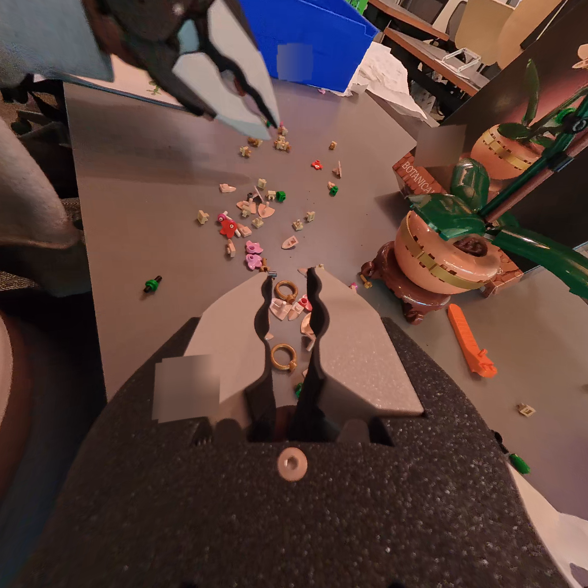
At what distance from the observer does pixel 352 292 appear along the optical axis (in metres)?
0.109

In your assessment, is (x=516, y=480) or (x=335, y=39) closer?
(x=516, y=480)

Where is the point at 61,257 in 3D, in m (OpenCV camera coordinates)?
(-0.218, -0.034, 0.232)

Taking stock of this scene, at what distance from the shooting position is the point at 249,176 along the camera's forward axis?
0.880 feet

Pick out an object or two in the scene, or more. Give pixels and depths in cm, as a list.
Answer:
- brick-built pot (439, 264): 17.7 cm
- grey table (159, 190): 21.7 cm

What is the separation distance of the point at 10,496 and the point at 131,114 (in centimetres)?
32.8

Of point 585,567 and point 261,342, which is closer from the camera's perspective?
point 261,342

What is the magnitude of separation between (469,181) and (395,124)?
44.0 cm

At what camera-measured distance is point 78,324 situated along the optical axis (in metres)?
0.236

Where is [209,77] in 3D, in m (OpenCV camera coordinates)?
(-0.069, -0.177, 0.201)

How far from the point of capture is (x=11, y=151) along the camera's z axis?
17.1 centimetres

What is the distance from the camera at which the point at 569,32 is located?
0.226 meters

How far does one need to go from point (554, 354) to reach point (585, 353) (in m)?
0.058

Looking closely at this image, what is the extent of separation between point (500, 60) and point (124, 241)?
0.506 metres

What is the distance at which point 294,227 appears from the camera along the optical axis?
9.71 inches

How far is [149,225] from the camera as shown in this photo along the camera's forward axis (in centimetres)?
19.5

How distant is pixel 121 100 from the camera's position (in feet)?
0.880

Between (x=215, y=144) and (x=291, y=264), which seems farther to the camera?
(x=215, y=144)
